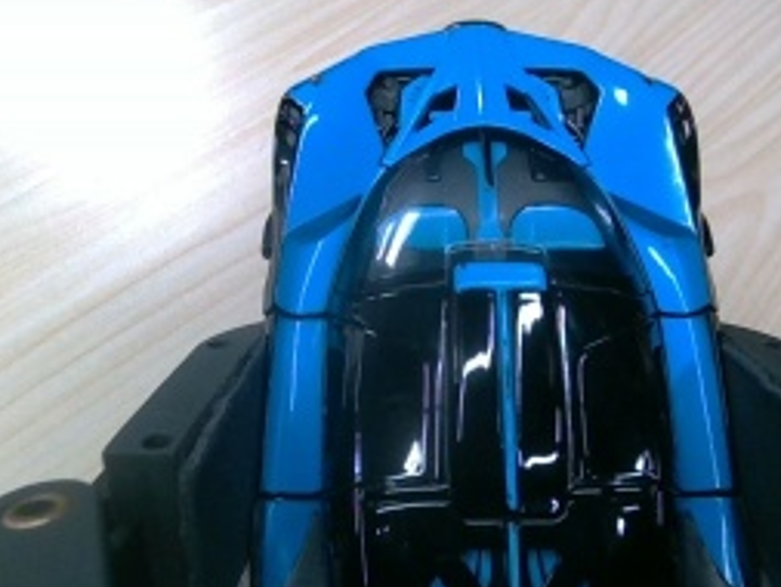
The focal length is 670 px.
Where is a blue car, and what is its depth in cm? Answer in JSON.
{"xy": [498, 529], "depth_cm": 7.3}
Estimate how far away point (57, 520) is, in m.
0.062
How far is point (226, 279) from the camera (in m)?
0.234
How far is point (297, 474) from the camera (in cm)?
8.0
